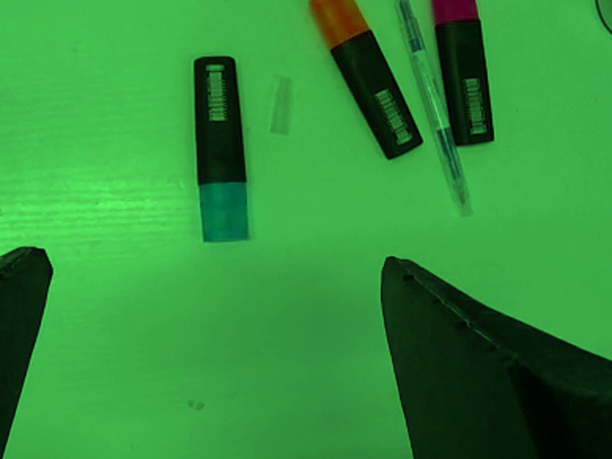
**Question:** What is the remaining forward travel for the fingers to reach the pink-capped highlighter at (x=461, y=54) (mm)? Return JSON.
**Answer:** {"estimate_mm": 211}

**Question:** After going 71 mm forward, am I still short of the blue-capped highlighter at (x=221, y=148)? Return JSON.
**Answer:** {"estimate": true}

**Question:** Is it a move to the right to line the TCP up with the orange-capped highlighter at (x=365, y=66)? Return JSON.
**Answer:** {"estimate": true}

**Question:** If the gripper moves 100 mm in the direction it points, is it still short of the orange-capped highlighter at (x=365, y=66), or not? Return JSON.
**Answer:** {"estimate": true}

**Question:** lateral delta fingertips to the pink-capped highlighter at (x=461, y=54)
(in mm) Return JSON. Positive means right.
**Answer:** {"right_mm": 135}

